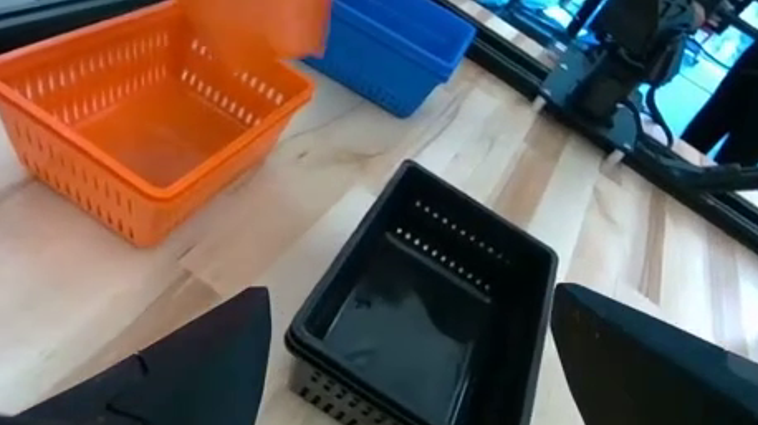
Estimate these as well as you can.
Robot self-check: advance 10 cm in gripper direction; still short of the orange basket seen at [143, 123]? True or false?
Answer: true
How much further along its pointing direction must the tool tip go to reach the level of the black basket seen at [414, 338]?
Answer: 17.7 cm
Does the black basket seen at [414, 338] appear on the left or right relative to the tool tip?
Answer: right
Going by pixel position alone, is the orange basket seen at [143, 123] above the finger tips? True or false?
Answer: true
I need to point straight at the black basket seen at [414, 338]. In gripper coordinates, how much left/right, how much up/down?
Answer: right by 2.0 cm; down by 12.0 cm
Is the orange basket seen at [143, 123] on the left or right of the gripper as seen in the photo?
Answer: left
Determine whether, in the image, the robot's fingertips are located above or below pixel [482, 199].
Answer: below
